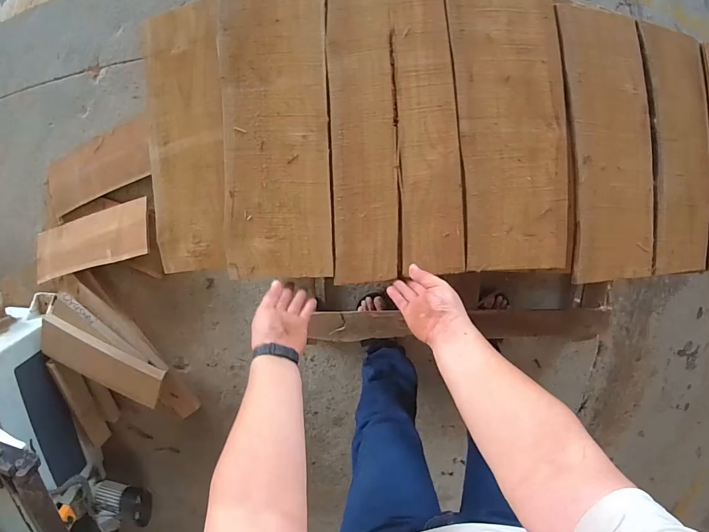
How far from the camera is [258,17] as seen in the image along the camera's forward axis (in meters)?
0.58

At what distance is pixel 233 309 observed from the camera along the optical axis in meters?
1.23

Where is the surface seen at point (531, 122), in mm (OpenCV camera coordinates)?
(288, -243, 601)

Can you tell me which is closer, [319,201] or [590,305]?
[319,201]

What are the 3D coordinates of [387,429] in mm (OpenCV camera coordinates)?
(62, 311, 739)

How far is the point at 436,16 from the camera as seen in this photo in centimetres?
56.9

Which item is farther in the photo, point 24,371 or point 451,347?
point 24,371

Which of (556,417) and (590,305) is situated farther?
(590,305)

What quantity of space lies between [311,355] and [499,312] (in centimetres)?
58.1

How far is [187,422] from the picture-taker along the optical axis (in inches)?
55.17

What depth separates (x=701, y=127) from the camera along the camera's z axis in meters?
0.59

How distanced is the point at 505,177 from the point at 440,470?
1191 mm

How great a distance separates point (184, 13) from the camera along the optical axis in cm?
61.5

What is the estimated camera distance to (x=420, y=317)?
1.893 feet

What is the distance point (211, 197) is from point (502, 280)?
2.759 ft

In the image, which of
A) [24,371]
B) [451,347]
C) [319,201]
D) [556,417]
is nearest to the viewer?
[556,417]

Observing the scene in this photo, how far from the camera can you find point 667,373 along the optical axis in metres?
1.25

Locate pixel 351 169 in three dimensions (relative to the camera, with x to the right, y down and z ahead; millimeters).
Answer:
(-6, -153, 636)

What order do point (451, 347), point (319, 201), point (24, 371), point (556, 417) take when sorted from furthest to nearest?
point (24, 371)
point (319, 201)
point (451, 347)
point (556, 417)

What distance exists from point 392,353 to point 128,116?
42.67 inches

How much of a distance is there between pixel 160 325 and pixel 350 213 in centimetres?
89.9

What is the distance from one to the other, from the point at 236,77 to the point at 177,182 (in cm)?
21.1

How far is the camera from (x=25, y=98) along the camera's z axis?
3.709 feet
